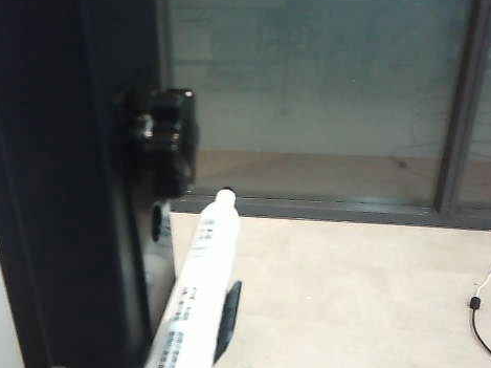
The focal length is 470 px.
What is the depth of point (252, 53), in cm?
154.8
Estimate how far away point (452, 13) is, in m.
1.42
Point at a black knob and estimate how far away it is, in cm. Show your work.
Position in the image: (166, 133)
Opposite edges: (166, 90), (166, 197)
Size in pixels = 197 - 90 = 107 px
True size ≈ 2.2 cm
Depth = focal length · true size / size in pixels = 470 · 2.2 / 107 = 9.7 cm
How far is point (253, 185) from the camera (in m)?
1.76
